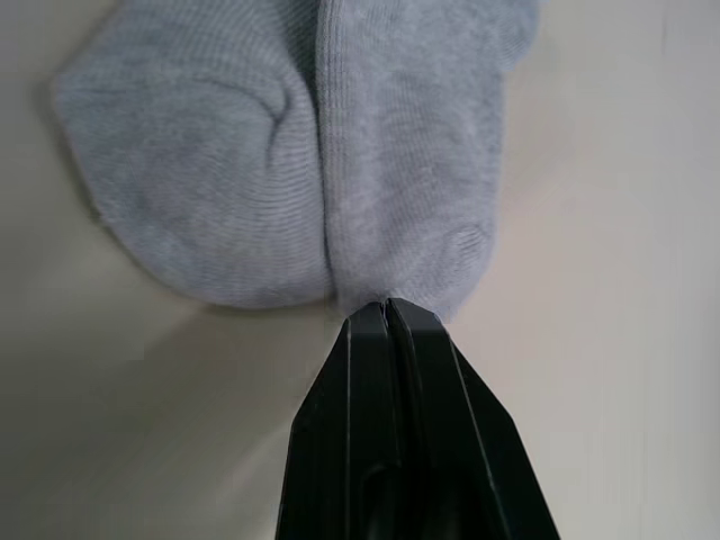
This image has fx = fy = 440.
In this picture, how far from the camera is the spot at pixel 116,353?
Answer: 8 centimeters
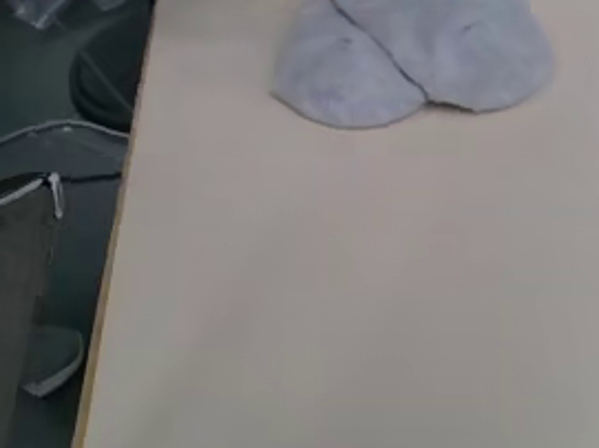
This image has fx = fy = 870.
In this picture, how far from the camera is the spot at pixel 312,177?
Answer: 32 centimeters
